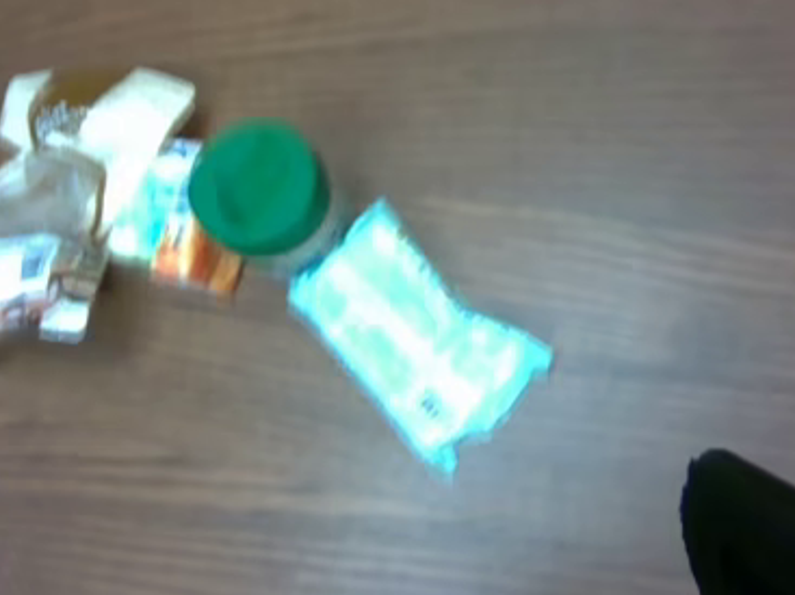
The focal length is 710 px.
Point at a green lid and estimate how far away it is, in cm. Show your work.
Position in the image: (256, 189)
Edges: (211, 141), (308, 237)
Size in the image = √((308 - 211)² + (237 - 141)²) = 136 px
Physical size ≈ 6.8 cm
Depth = focal length · physical size / size in the image = 710 · 6.8 / 136 = 35.5 cm
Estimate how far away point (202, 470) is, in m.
0.381
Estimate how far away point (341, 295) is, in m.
0.360
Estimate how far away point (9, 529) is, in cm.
39.8
